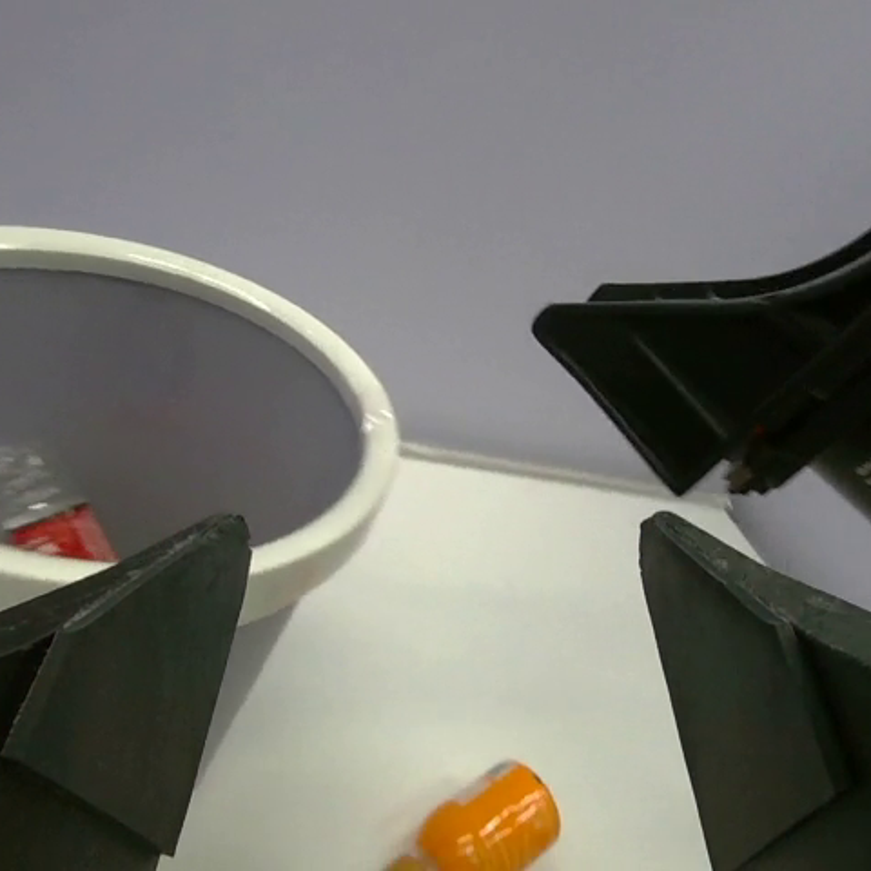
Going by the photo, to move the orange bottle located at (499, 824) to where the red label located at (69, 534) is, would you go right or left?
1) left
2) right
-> 1)
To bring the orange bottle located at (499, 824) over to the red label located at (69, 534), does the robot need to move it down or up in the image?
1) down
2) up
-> 2)
